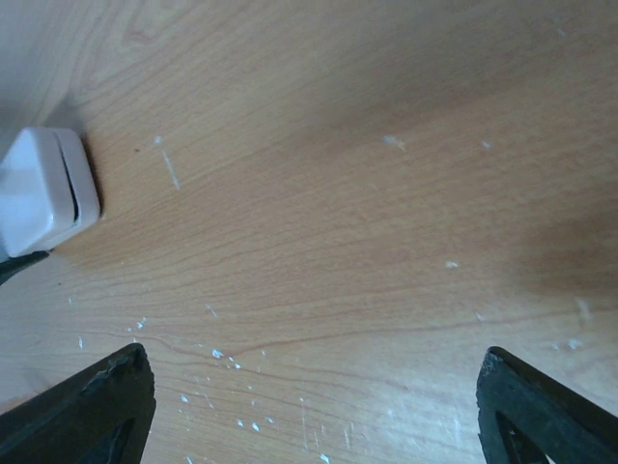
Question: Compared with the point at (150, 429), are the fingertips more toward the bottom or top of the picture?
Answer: top

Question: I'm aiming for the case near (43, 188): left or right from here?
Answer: left

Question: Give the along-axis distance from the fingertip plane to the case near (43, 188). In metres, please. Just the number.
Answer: 0.152

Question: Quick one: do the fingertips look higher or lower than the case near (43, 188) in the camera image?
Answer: lower

